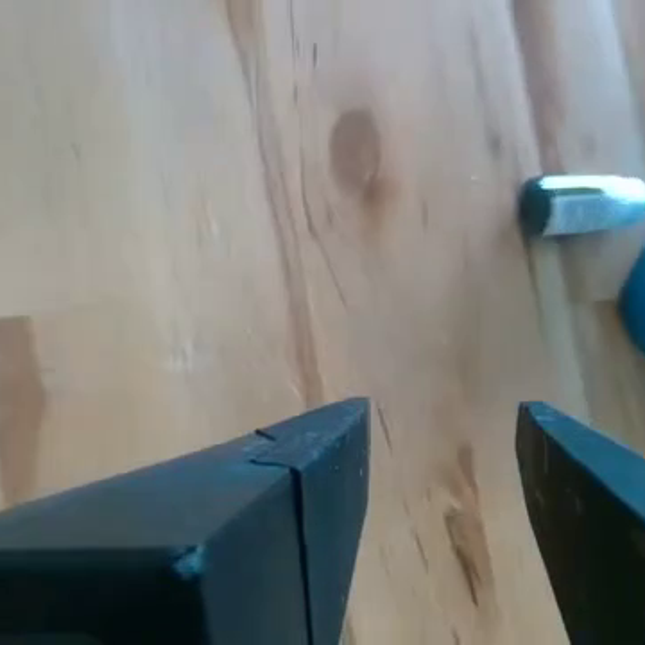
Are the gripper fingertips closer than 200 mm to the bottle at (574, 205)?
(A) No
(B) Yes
B
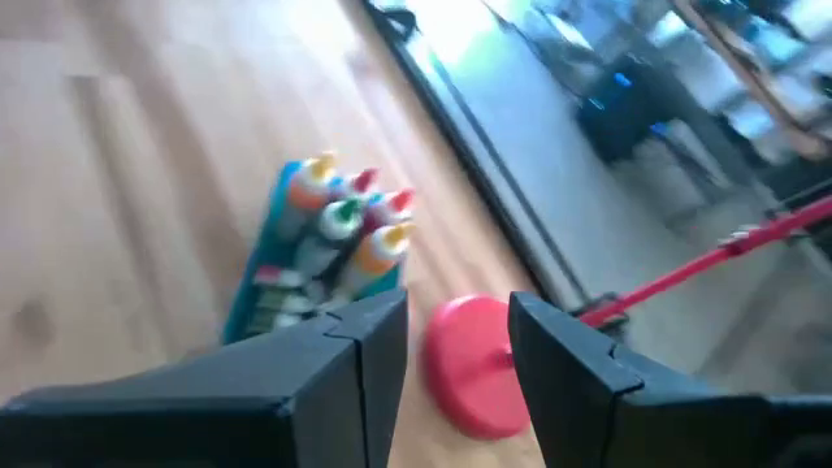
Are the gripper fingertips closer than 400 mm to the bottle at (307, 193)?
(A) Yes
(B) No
A
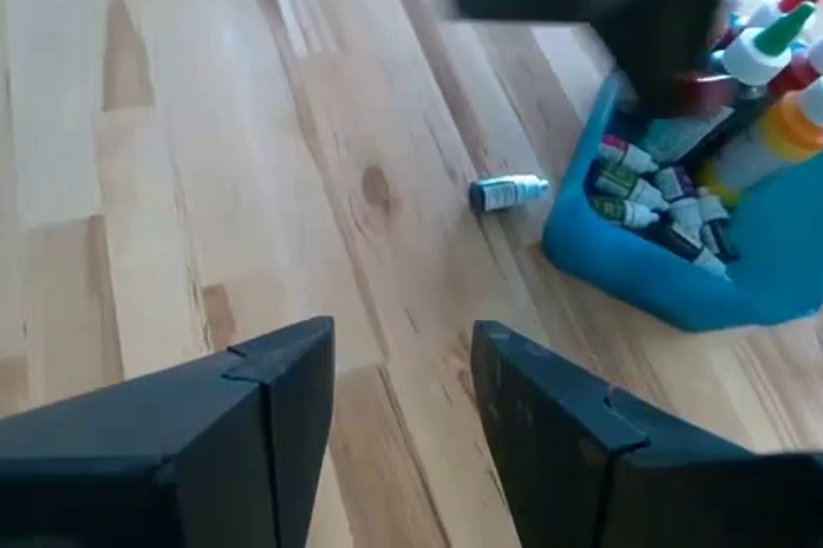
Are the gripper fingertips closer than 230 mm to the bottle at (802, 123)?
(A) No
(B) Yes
A
